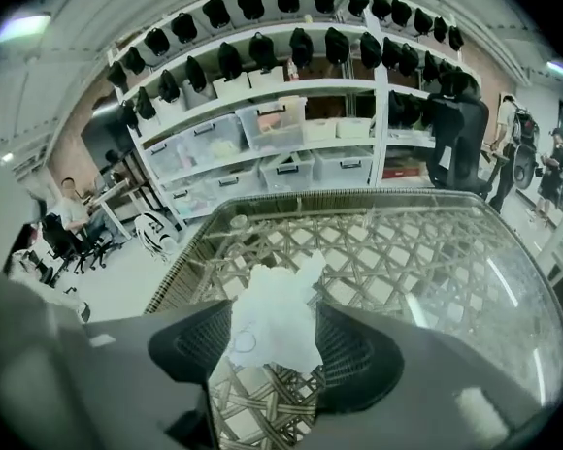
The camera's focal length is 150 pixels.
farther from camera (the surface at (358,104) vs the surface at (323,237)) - the surface at (358,104)
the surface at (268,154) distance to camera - 39.3 inches
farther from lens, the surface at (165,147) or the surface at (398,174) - the surface at (398,174)
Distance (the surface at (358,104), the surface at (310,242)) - 71.1 inches
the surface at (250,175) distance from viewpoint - 43.0 inches
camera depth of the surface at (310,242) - 7.7 inches
